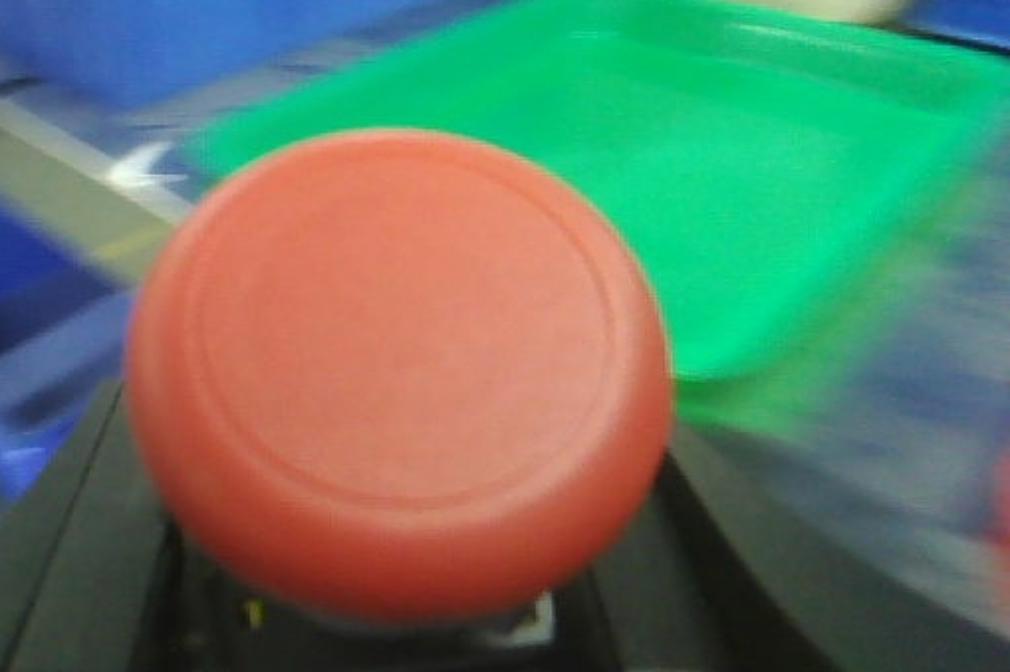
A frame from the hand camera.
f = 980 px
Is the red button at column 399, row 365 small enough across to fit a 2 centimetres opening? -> nope
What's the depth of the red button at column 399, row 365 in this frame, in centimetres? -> 7.3 centimetres
